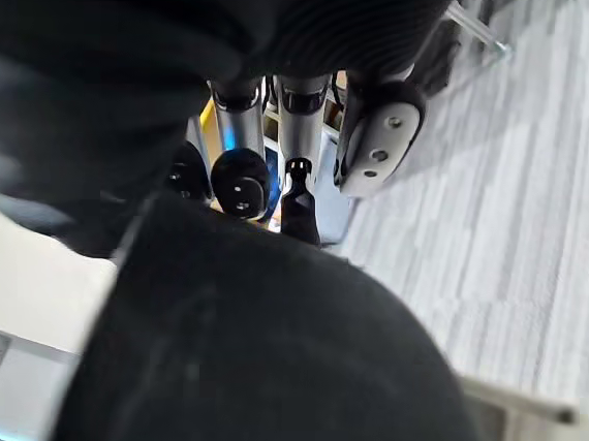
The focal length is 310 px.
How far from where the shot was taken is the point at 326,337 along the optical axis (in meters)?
0.055

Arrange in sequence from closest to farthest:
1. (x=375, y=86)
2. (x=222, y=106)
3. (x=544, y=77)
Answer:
1. (x=375, y=86)
2. (x=222, y=106)
3. (x=544, y=77)

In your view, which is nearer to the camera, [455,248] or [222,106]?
[222,106]

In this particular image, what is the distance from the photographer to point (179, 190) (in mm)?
101

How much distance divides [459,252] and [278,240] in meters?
0.996

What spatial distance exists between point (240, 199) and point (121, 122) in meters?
0.064

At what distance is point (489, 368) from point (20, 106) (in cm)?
90.6

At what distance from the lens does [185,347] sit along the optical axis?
1.95 inches

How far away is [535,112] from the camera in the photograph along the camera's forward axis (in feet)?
2.982

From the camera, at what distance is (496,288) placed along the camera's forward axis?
0.797 m

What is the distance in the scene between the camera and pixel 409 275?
1.077 meters

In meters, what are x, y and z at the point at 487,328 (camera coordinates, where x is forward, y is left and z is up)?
(0.772, -0.462, -0.263)

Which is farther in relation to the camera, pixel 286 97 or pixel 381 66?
pixel 286 97

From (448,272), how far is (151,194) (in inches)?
40.04

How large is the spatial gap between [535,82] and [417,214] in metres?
0.501

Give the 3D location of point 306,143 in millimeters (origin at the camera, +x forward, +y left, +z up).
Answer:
(131, -4, 32)

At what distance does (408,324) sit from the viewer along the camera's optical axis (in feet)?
0.211

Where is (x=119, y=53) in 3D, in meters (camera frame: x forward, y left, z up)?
(0.044, 0.025, 0.024)

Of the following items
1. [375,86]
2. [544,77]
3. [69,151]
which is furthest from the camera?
[544,77]

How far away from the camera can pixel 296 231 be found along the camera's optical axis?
0.382 ft

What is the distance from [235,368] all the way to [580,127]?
1.038 m

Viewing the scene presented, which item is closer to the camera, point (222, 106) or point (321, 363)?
point (321, 363)

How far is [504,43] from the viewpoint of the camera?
109.2 centimetres
